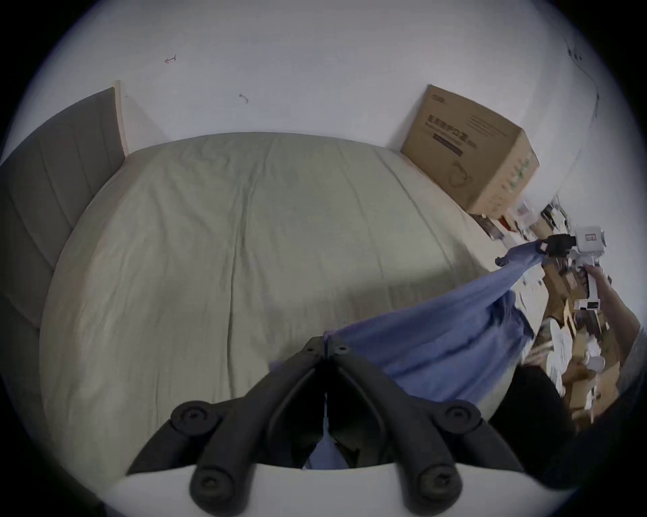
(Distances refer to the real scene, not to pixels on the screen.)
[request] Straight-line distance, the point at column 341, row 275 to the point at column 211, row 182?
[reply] 39.8 centimeters
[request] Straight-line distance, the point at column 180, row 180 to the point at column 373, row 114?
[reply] 94.2 centimeters
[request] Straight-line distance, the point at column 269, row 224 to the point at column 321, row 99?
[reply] 74.4 centimeters
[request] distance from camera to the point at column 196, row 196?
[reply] 37.1 centimeters
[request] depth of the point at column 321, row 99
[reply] 67.8 centimeters
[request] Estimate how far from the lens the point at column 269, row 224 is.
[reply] 36.3 centimeters
